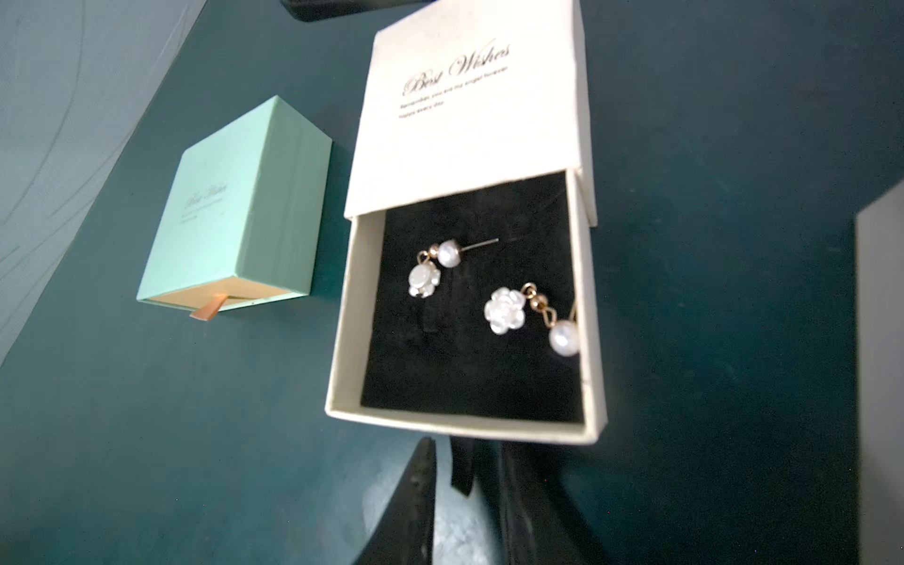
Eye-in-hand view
Q: What forward advance puts the fingertips level with the black pull ribbon at pixel x=462, y=470 (centimetres)? Number only.
A: 0.5
Q: In the gripper's frame, what is the left/right and up/down move toward the black pull ribbon at pixel x=462, y=470 (centimetres)?
A: 0.2 to the right and 1.2 down
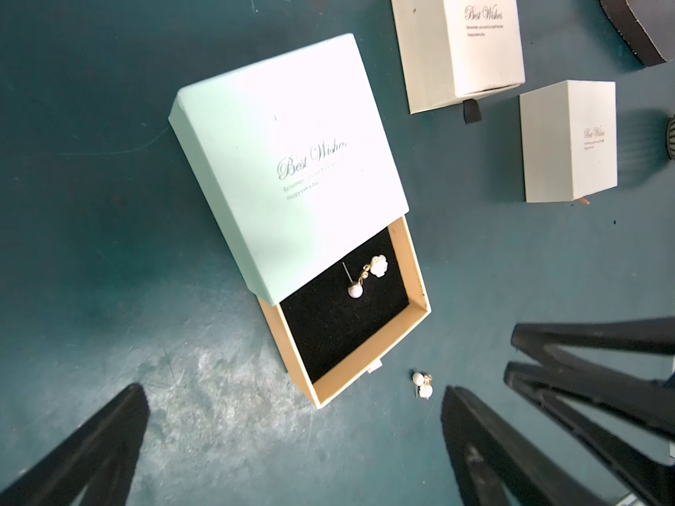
Q: What forward advance puts the fingertips level with the mint box at pixel x=284, y=157 (centimetres)? Number only.
A: 6.7
Q: In the gripper's frame, what is the left/right and up/down move toward the mint box at pixel x=284, y=157 (centimetres)?
A: 0.5 to the left and 5.7 up
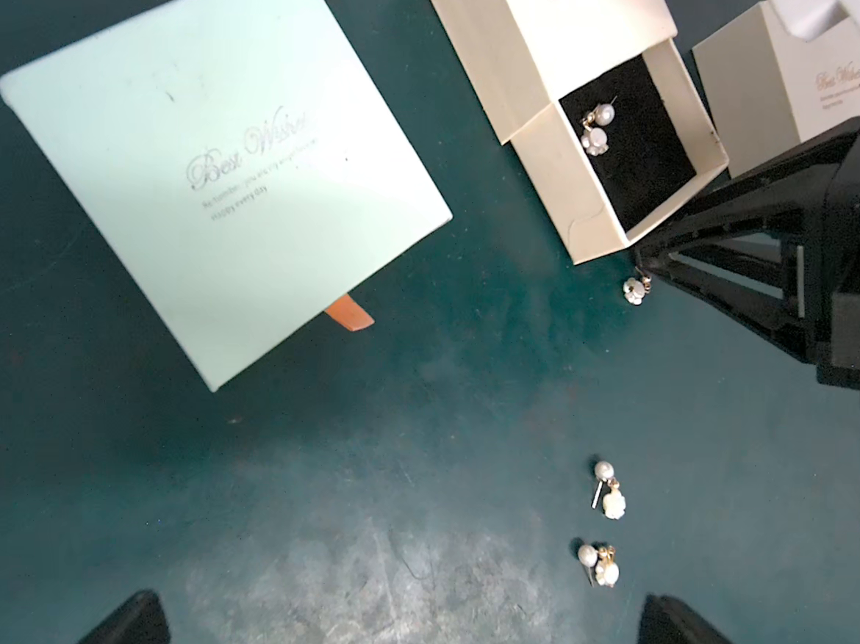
Q: What forward advance puts the fingertips level with the loose earring at pixel x=636, y=289 (centimetres)? Number only.
A: 15.4
Q: In the gripper's frame, what is the left/right and up/down move toward the loose earring at pixel x=636, y=289 (centimetres)?
A: 10.7 to the right and 0.9 up
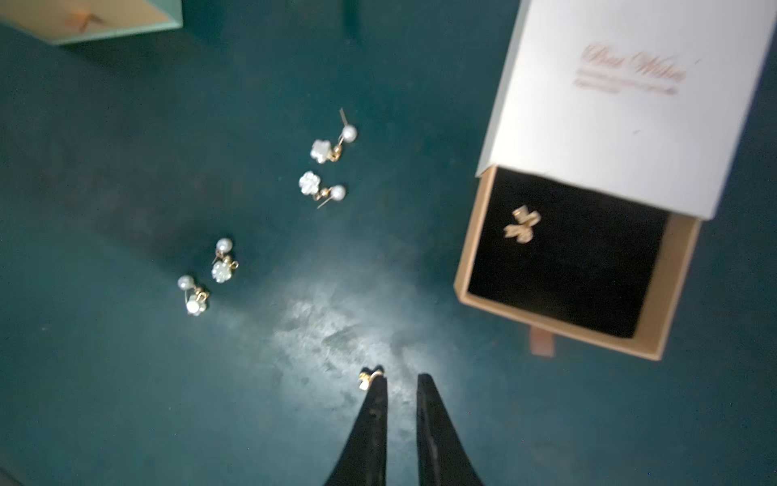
Q: What forward advance puts the fingertips level with the tan drawer at pixel x=564, y=324 (centimetres)? Number only.
A: 4.1
